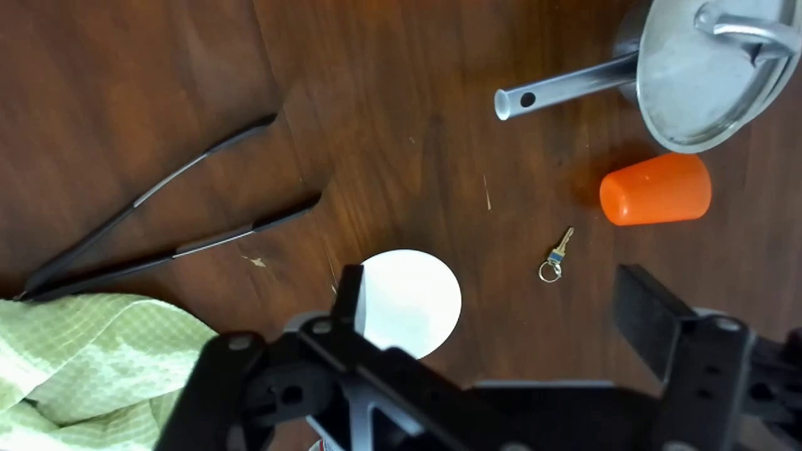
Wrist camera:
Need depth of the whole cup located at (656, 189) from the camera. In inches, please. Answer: Around 18.3 in.
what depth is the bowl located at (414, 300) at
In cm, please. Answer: 50.9 cm or so.
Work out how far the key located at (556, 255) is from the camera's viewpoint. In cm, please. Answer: 53.5 cm.
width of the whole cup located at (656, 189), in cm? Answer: I'd say 6.7 cm.
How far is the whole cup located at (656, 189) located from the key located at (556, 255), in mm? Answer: Close to 127 mm.
